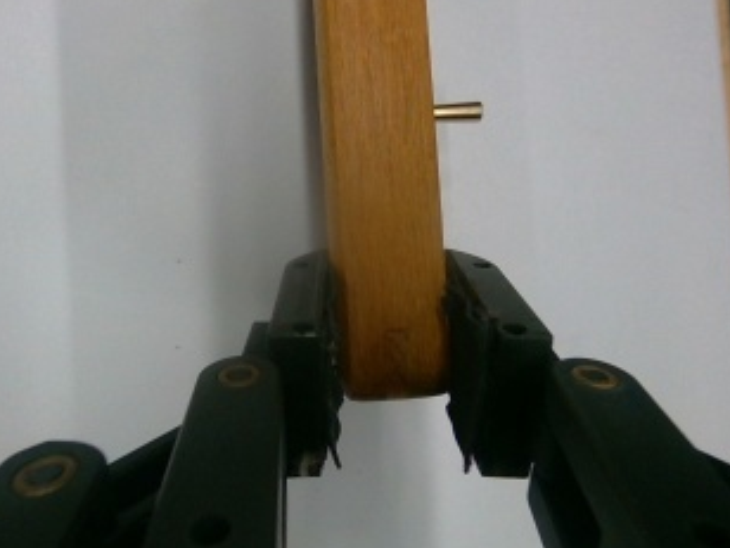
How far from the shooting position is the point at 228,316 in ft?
0.63

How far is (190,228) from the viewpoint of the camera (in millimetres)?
186

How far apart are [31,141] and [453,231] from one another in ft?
0.57

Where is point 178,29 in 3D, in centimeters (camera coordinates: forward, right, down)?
(18.7, -6.9, -9.1)

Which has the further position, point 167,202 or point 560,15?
point 560,15

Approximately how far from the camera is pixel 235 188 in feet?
0.64

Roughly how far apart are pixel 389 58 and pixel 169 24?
5.12 inches

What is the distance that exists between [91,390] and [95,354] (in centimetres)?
1.2

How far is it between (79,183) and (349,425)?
0.451ft

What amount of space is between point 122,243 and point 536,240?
196 mm

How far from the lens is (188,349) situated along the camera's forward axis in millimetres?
184

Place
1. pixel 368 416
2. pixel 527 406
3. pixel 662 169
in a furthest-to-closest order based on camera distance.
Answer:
pixel 662 169
pixel 368 416
pixel 527 406

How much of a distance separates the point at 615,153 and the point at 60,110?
0.28 meters

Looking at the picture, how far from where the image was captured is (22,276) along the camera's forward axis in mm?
160

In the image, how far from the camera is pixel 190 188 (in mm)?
187

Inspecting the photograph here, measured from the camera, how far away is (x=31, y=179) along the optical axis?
0.534 ft

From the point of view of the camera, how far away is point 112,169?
174mm

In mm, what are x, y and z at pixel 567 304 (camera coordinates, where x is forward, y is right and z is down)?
(276, 106, 16)

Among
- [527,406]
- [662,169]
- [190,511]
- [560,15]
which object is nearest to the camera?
[190,511]

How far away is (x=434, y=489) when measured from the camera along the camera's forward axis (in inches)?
9.15

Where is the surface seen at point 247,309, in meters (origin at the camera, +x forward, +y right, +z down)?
(0.195, -0.045, 0.014)

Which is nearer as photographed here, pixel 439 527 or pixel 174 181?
pixel 174 181

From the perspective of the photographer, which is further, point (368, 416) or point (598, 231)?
point (598, 231)
